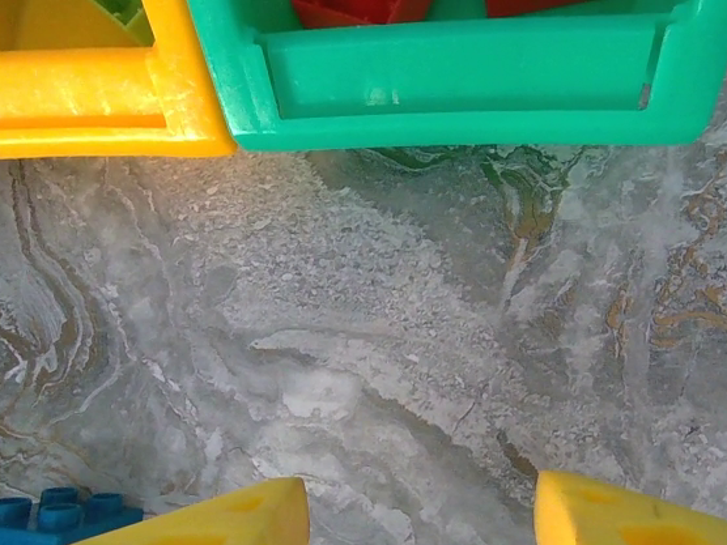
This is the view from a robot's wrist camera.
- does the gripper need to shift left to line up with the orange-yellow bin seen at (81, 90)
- yes
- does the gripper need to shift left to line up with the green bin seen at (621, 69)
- no
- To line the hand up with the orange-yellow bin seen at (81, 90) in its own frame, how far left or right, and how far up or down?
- The in-plane displacement from the gripper axis to the orange-yellow bin seen at (81, 90) amounts to 92 millimetres left and 66 millimetres up.
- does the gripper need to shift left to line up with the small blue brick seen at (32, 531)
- yes
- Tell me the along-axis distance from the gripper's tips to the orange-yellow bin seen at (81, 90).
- The orange-yellow bin seen at (81, 90) is 80 millimetres ahead.
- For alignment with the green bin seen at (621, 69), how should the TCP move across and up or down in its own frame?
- The sideways and vertical offset from the gripper's axis to the green bin seen at (621, 69) is 46 millimetres right and 71 millimetres up.
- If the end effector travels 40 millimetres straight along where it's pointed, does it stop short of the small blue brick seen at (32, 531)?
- no
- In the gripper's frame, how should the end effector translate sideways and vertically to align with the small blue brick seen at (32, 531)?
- The in-plane displacement from the gripper axis to the small blue brick seen at (32, 531) amounts to 100 millimetres left and 36 millimetres down.
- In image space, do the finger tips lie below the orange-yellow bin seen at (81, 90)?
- Yes.
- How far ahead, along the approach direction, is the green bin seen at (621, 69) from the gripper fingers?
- Approx. 58 millimetres.
